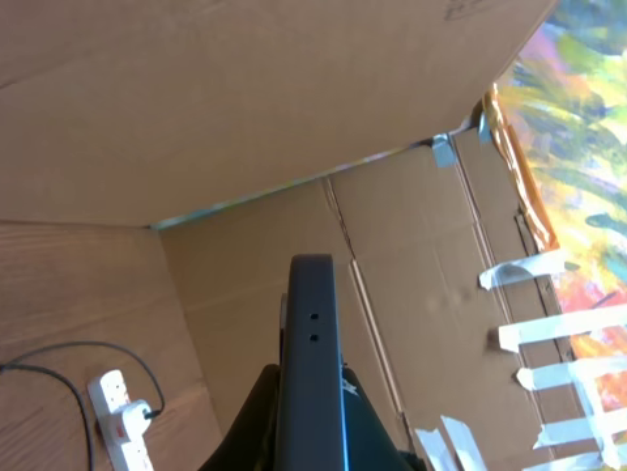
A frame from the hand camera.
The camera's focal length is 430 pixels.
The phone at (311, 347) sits 8.5 cm from the camera.
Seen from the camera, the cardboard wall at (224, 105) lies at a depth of 45.1 cm.
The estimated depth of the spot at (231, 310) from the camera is 104.4 cm.
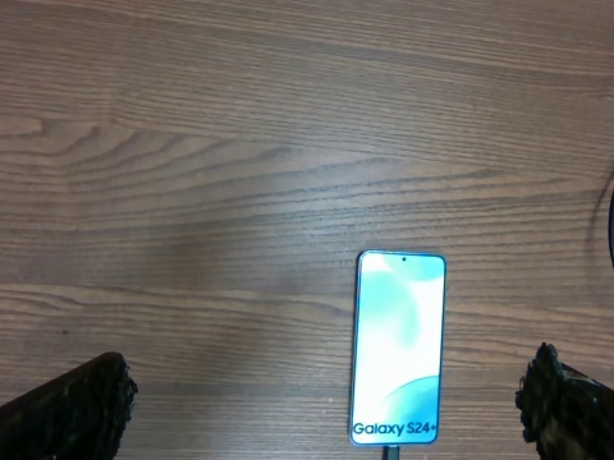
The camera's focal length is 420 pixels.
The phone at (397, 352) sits 33.8 cm from the camera.
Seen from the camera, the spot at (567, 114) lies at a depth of 36.9 cm.
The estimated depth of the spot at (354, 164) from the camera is 34.7 cm.
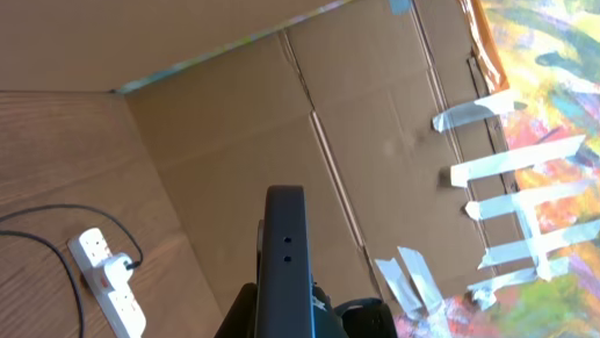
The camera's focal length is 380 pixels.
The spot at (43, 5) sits 38.2 cm from the camera.
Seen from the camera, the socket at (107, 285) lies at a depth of 59.8 cm.
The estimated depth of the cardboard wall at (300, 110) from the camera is 94.3 cm.
